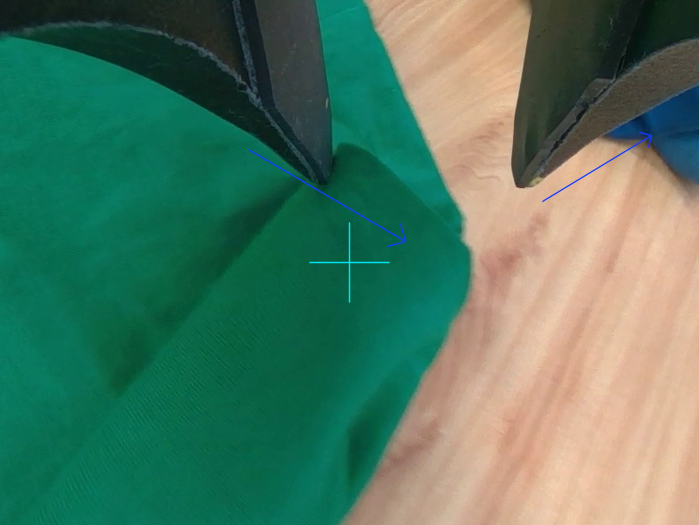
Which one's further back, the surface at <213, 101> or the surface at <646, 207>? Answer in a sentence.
Between the surface at <213, 101> and the surface at <646, 207>, the more distant from the lens is the surface at <646, 207>.
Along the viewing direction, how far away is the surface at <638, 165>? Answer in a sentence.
In camera coordinates, the surface at <638, 165> has a depth of 10.4 in.
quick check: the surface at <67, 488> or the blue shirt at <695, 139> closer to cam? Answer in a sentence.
Between the surface at <67, 488> and the blue shirt at <695, 139>, the one that comes first in depth is the surface at <67, 488>.
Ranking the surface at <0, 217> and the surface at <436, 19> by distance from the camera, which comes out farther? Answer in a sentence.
Given the surface at <0, 217> and the surface at <436, 19>, the farther one from the lens is the surface at <436, 19>.
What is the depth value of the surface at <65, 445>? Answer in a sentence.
From where the picture was taken, the surface at <65, 445> is about 5.3 in away.
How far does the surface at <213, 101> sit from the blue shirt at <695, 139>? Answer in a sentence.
The surface at <213, 101> lies at a distance from the blue shirt at <695, 139> of about 9.8 in.
